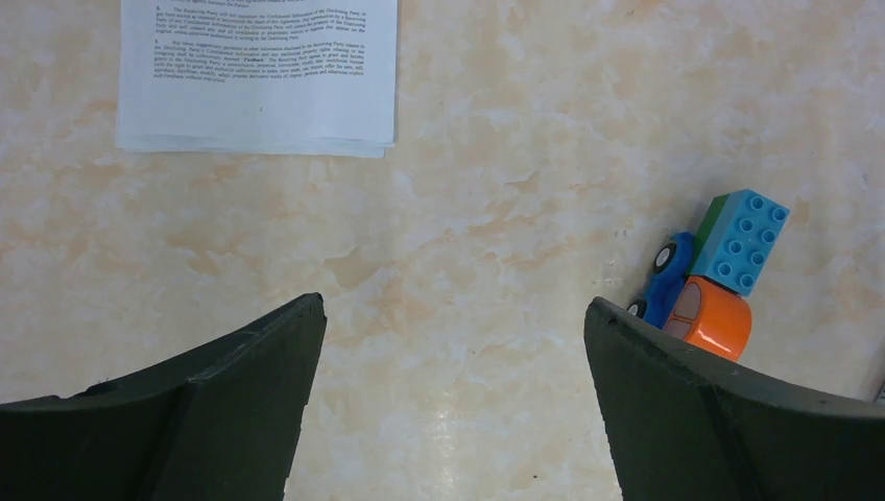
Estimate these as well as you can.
How far is the files at (x=258, y=89) from the end of the gripper fingers?
1. 285 millimeters
2. 573 millimeters
Answer:
1. 285 millimeters
